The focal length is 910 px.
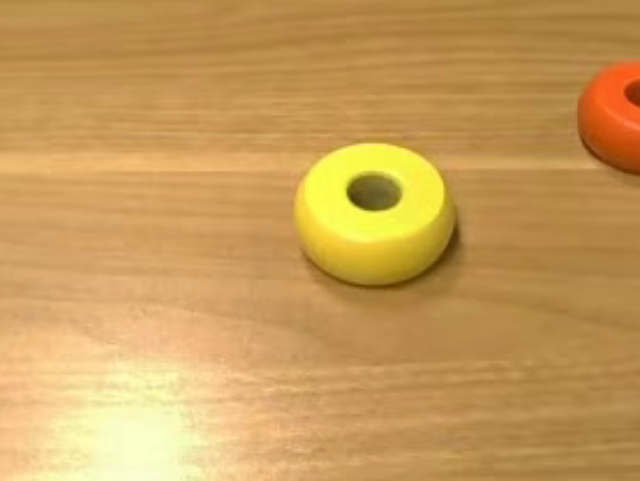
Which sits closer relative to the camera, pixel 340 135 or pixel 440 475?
pixel 440 475

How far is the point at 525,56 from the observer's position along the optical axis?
352mm

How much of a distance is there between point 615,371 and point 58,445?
0.151 meters

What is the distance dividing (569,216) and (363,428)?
0.103 m

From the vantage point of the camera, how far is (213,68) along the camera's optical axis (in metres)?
0.351

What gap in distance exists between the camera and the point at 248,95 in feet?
1.109

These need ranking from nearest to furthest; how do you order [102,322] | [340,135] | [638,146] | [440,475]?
[440,475], [102,322], [638,146], [340,135]

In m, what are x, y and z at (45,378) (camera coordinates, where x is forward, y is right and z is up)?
(0.253, -0.077, -0.039)

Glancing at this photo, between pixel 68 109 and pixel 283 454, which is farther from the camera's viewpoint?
pixel 68 109

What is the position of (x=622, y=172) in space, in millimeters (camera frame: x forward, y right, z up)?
(306, 101, 23)

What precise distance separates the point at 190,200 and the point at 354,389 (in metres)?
0.091

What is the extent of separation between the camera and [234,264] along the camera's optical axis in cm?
28.1

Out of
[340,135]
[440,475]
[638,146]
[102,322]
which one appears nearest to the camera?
[440,475]

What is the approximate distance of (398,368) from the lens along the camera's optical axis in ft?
0.831

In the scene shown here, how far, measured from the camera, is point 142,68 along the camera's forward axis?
0.352 metres

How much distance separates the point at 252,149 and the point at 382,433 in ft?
0.396

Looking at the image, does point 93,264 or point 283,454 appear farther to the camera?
point 93,264

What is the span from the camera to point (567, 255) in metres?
0.281

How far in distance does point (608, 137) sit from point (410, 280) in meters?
0.086

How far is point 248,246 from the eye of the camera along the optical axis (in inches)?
11.26

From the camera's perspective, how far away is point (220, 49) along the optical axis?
1.181 ft

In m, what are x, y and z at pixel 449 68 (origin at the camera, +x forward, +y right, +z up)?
(0.348, 0.050, 0.066)

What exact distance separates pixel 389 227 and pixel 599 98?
0.094 m
